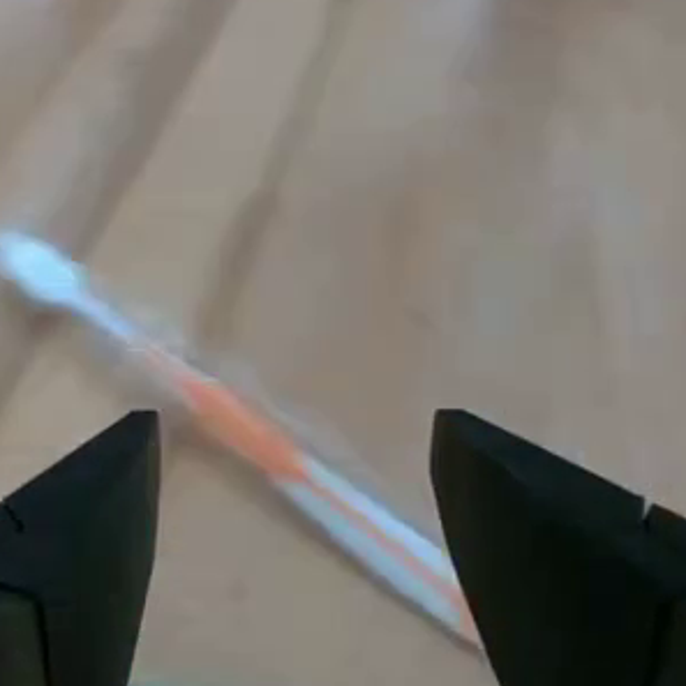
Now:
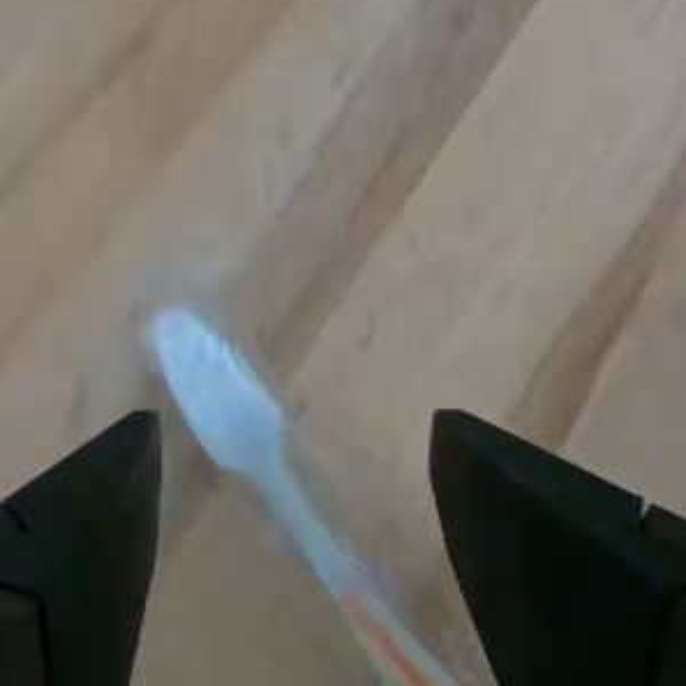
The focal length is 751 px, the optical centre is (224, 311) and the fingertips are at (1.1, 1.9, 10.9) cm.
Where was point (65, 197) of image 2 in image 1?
out of view
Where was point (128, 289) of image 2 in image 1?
out of view
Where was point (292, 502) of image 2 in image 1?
[98, 312]
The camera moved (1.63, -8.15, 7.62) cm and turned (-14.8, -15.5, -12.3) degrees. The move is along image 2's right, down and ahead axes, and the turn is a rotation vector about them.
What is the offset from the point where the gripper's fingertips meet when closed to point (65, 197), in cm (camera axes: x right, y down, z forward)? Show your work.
Match in image 1: out of view, so can't triangulate
Depth ≈ 14.9 cm
Right of the camera = (x − centre x) × depth / focal length = (65 − 224) × 14.9 / 751 = -3.2 cm
Down from the camera = (y − centre y) × depth / focal length = (197 − 311) × 14.9 / 751 = -2.3 cm
From the fingertips = (right, down, depth) − fingertips = (-3.2, -2.3, 14.9) − (1.1, 1.9, 10.9) = (-4.3, -4.2, 4.0) cm
Between the fingers? no
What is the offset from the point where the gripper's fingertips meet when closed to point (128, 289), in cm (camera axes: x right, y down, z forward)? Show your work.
Match in image 1: out of view, so can't triangulate
Depth ≈ 14.2 cm
Right of the camera = (x − centre x) × depth / focal length = (128 − 224) × 14.2 / 751 = -1.8 cm
Down from the camera = (y − centre y) × depth / focal length = (289 − 311) × 14.2 / 751 = -0.4 cm
From the fingertips = (right, down, depth) − fingertips = (-1.8, -0.4, 14.2) − (1.1, 1.9, 10.9) = (-2.9, -2.3, 3.3) cm
Between the fingers? no
